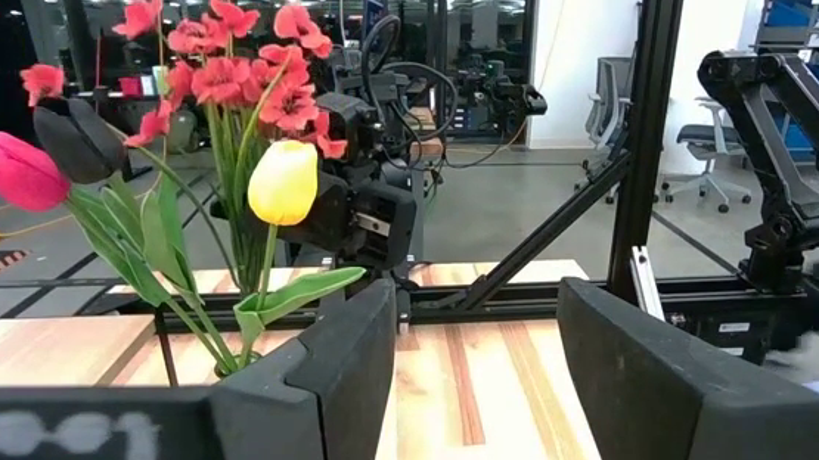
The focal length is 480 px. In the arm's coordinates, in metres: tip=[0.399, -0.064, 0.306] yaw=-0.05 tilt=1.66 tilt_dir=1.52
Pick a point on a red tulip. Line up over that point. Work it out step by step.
Red tulip: pixel (14, 167)
Going straight down, the gripper lands: below the picture
Gap right in the picture ~ -0.237 m
Gap up in the picture ~ 0.147 m
Picture right, in the arm's axes = (cos(yaw), sin(yaw)) = (cos(-0.05), sin(-0.05)) = (0.999, -0.050)
Picture up, in the arm's axes = (-sin(yaw), cos(yaw)) = (0.050, 0.999)
Move = gap right * picture right + gap up * picture up = -0.237 * (0.999, -0.050) + 0.147 * (0.050, 0.999) = (-0.229, 0.159) m
Target = tip + move = (0.399, -0.064) + (-0.229, 0.159) = (0.170, 0.095) m
Distance to move = sqrt((-0.229)**2 + 0.159**2) = 0.279 m
Lined up before moving (within 0.02 m)? 0.279 >= 0.02, so no
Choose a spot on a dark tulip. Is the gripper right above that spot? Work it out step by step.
Dark tulip: pixel (83, 145)
Going straight down, the gripper lands: below the picture
Gap right in the picture ~ -0.205 m
Gap up in the picture ~ 0.158 m
Picture right, in the arm's axes = (cos(yaw), sin(yaw)) = (cos(-0.05), sin(-0.05)) = (0.999, -0.050)
Picture up, in the arm's axes = (-sin(yaw), cos(yaw)) = (0.050, 0.999)
Move = gap right * picture right + gap up * picture up = -0.205 * (0.999, -0.050) + 0.158 * (0.050, 0.999) = (-0.197, 0.168) m
Target = tip + move = (0.399, -0.064) + (-0.197, 0.168) = (0.202, 0.104) m
Distance to move = sqrt((-0.197)**2 + 0.168**2) = 0.259 m
Lined up (within 0.02 m)? 0.259 >= 0.02, so no
